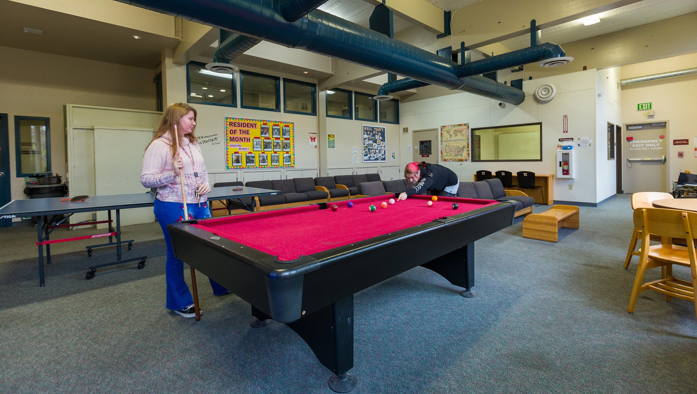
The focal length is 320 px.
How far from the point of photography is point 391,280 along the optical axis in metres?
3.15

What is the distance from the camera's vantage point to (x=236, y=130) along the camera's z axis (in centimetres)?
705

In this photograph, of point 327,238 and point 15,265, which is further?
point 15,265

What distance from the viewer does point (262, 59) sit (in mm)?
6504

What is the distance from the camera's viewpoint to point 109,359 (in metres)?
1.94

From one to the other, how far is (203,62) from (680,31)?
9.52m

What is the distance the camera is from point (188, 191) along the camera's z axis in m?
2.42

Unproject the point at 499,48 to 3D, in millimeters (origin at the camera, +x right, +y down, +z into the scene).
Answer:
(3368, -3306, 7242)

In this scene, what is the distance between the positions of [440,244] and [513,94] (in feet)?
23.8

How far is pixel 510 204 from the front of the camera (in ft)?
9.05

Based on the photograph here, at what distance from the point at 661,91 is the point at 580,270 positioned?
8.53 metres

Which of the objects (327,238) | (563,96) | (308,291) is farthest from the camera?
(563,96)

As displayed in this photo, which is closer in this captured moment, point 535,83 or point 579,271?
point 579,271

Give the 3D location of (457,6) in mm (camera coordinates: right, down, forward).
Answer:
(1944, -3388, 5766)

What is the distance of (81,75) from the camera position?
664 centimetres

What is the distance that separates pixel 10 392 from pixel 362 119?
8.77 m

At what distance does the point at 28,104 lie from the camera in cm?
621

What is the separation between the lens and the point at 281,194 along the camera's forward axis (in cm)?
679

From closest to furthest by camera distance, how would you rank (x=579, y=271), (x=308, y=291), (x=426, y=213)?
(x=308, y=291) → (x=426, y=213) → (x=579, y=271)

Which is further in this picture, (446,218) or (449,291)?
(449,291)

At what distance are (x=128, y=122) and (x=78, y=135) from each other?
2.68 feet

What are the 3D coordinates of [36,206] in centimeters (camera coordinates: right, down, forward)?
(-303, 9, 315)

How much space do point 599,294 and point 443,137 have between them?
7530mm
